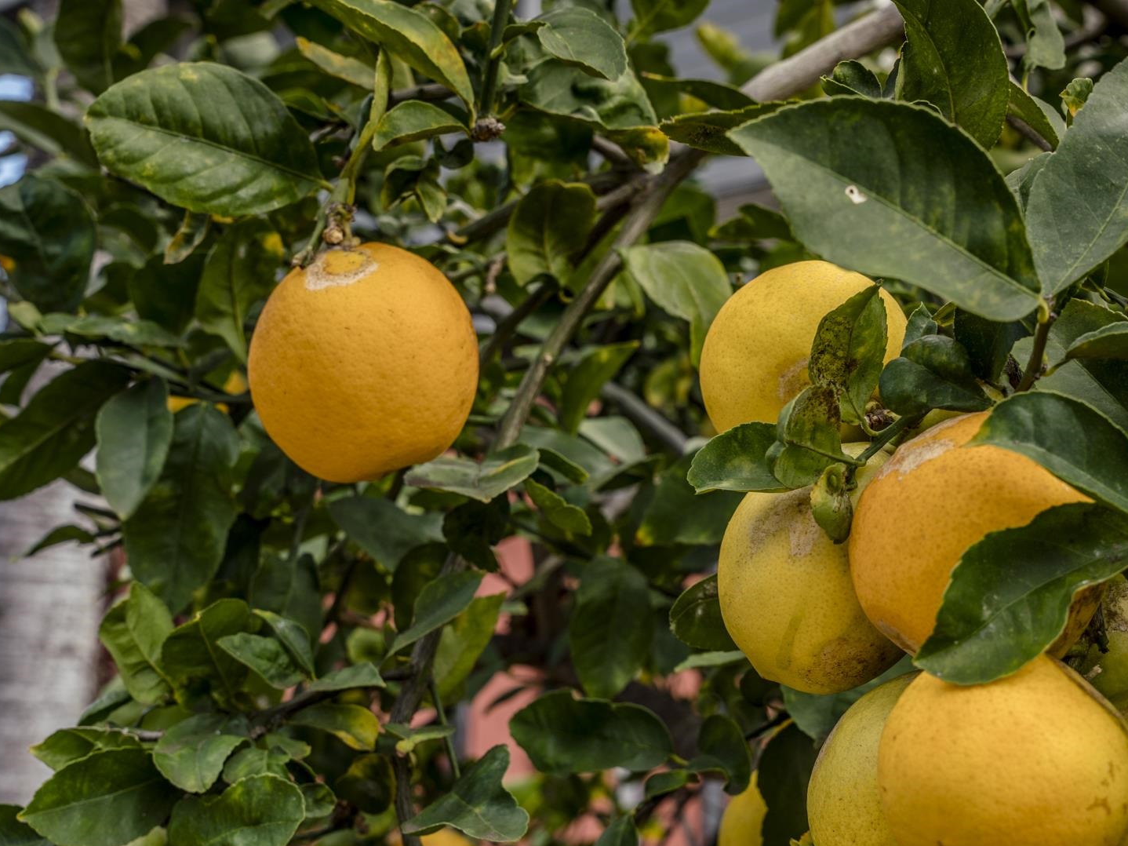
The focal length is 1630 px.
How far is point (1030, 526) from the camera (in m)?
0.444
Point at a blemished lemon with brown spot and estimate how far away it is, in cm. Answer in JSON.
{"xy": [1007, 782], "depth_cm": 43.3}
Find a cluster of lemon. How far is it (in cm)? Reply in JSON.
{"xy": [999, 745], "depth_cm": 43.5}
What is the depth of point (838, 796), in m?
0.496
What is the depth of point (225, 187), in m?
0.694
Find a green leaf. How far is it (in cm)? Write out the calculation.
Pixel: (895, 199)
Endpoints: (757, 119), (1033, 283)
Size in the image = √((1033 - 757)² + (283 - 119)²) = 321 px
Actual size ≈ 9.0 cm
Depth = focal length × actual size / size in the image = 1630 × 9.0 / 321 = 45.7 cm
